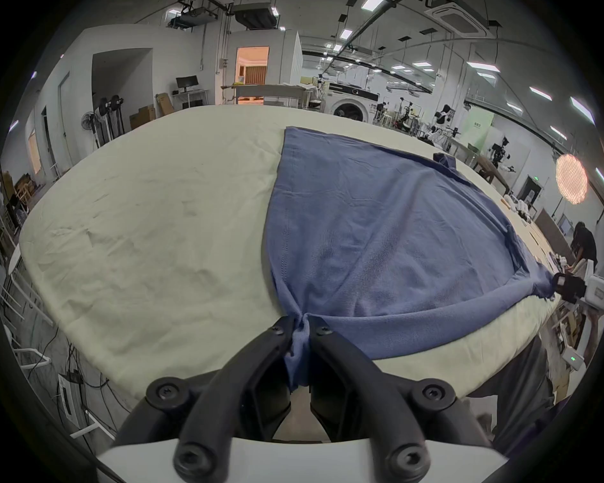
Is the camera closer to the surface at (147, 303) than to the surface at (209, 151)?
yep
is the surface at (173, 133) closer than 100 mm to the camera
nope
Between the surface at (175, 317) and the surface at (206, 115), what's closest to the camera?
The surface at (175, 317), by the look of it.
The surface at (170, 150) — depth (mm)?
It's roughly 263 mm from the lens.
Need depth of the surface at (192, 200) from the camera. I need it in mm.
About 170 mm.
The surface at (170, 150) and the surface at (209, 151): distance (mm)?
Roughly 102 mm in a straight line.
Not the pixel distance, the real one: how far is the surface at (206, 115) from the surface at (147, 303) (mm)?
~736 mm
